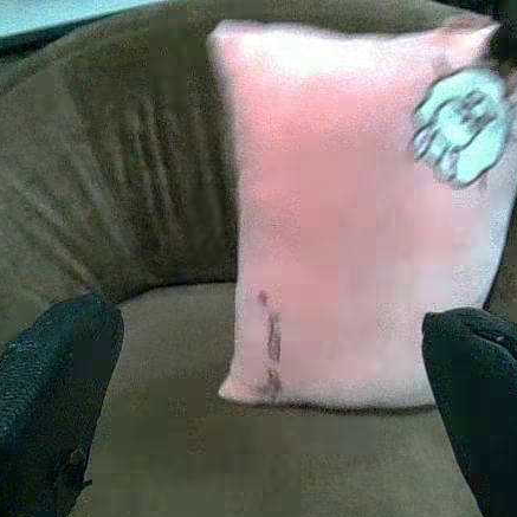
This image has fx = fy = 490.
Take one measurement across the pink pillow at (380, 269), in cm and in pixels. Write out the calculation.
True size ≈ 34.8 cm
Edge pixels: (379, 35), (382, 406)
Apparent size = sqrt((382 - 379)^2 + (406 - 35)^2) = 371 px
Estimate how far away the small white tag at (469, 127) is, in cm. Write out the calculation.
True size ≈ 7.7 cm
Edge pixels: (426, 99), (504, 150)
Apparent size = sqrt((504 - 426)^2 + (150 - 99)^2) = 93 px
Distance = focal length * true size / apparent size = 490 * 7.7 / 93 = 40.6 cm
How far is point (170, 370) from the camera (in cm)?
61.1
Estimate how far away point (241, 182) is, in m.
0.449
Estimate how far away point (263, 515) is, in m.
0.471
